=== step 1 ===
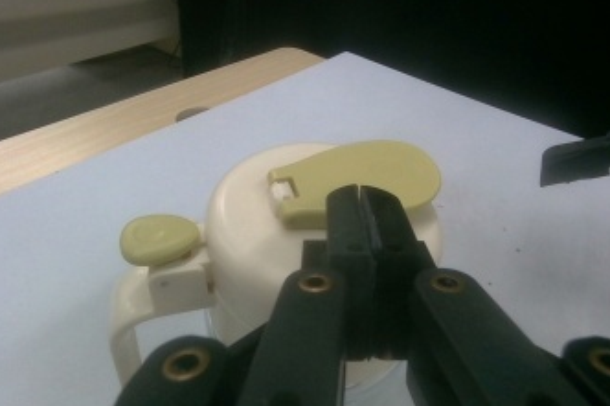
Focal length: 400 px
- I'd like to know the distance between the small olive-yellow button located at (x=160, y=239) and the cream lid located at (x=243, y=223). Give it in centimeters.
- roughly 2.3 centimetres
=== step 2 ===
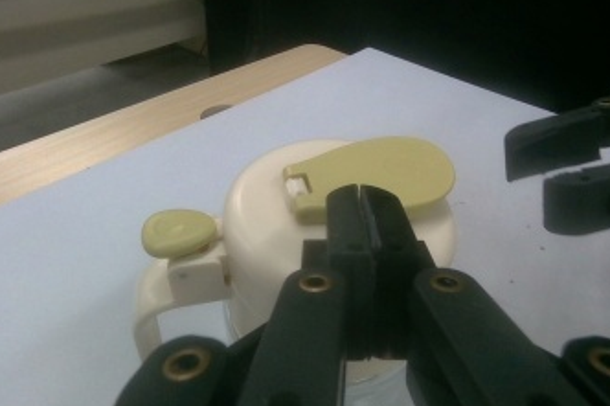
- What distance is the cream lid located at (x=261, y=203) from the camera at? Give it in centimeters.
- 11.1 centimetres, roughly.
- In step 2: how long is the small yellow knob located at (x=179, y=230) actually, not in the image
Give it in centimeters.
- Around 2.2 centimetres long.
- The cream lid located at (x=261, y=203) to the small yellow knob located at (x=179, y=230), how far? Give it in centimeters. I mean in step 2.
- My estimate is 2.8 centimetres.
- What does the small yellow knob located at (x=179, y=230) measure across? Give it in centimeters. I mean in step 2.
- I'd say 1.5 centimetres.
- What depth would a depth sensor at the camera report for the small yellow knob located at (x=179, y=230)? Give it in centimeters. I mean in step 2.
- Estimated at 11.8 centimetres.
